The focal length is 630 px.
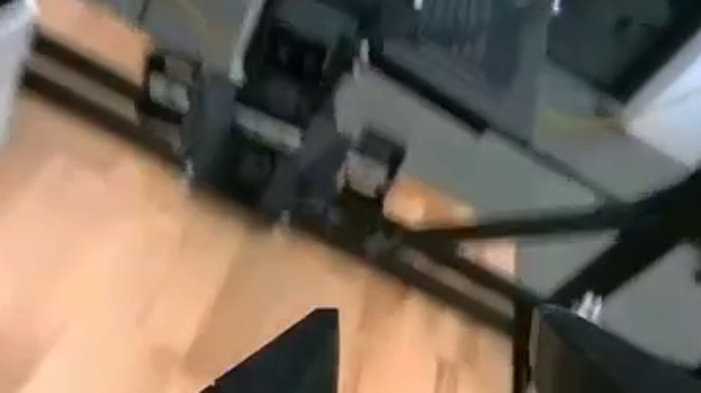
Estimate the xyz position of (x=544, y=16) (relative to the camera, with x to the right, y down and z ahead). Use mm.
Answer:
(391, -362, 1279)

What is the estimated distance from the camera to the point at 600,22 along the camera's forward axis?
3.382 metres

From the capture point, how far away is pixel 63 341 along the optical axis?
48.3 centimetres

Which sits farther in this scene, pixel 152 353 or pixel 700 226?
pixel 700 226

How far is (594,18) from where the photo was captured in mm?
3377

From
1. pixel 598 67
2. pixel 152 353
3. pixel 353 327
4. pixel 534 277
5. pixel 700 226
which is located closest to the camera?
pixel 152 353

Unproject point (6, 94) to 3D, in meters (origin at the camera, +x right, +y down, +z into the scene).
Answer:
(-0.292, -0.086, 0.539)

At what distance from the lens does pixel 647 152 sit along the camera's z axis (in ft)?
11.441

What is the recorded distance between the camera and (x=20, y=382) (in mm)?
450

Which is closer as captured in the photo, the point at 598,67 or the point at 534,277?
the point at 534,277

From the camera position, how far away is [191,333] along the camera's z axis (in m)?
0.538

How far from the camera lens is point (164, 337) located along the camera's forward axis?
0.524 meters

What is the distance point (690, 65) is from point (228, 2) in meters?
2.208

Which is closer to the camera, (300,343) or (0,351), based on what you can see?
(300,343)

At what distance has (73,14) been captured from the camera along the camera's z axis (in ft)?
2.370

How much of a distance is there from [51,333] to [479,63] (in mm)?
705

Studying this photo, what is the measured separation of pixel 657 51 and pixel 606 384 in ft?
12.157

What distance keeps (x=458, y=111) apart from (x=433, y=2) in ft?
0.673

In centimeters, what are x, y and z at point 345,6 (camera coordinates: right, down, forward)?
(-0.3, -13.5, 45.5)

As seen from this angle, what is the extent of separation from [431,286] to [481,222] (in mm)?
109

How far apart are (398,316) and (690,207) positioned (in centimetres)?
29.8

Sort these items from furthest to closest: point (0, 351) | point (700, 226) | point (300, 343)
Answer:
point (700, 226) > point (0, 351) > point (300, 343)

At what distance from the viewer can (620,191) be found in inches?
120.43
